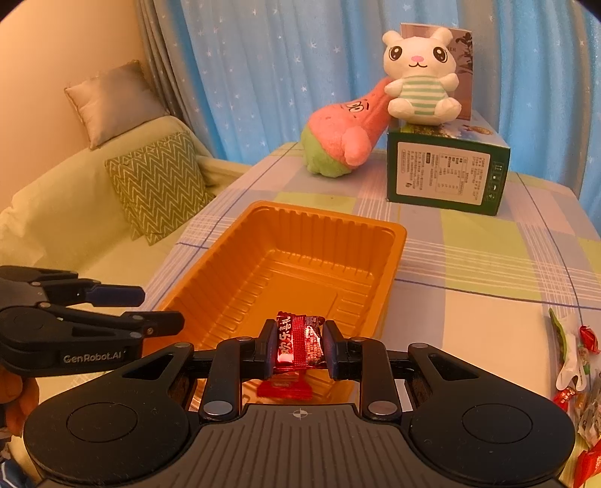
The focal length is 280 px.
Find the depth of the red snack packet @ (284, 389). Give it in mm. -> 198mm
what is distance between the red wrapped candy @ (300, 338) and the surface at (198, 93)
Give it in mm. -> 1393mm
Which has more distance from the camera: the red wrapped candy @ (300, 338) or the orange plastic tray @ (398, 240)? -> the orange plastic tray
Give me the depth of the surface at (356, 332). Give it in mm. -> 292mm
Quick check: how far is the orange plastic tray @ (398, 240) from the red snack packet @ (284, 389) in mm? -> 200mm
